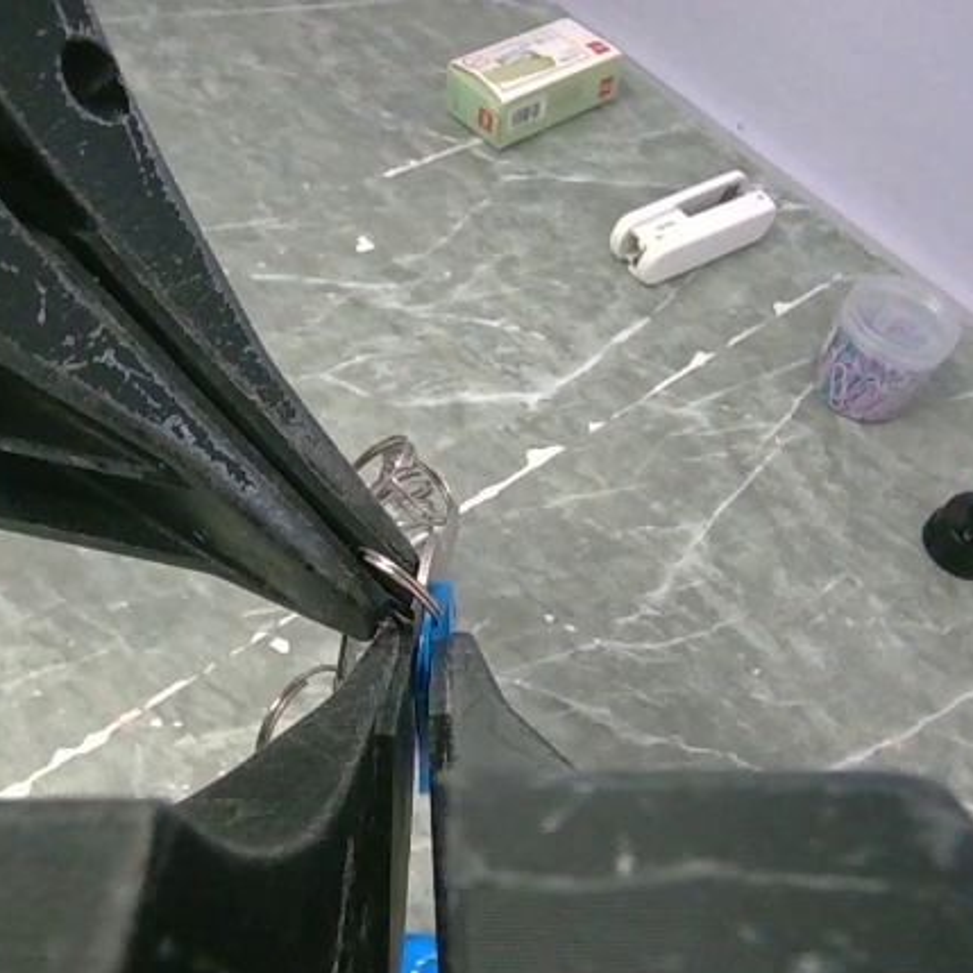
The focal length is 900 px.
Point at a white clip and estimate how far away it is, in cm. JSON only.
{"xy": [681, 232], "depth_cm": 51.8}
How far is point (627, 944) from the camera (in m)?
0.030
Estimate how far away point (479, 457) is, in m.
0.456
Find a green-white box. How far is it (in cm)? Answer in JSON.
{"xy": [550, 73], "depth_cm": 57.6}
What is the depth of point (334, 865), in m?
0.070
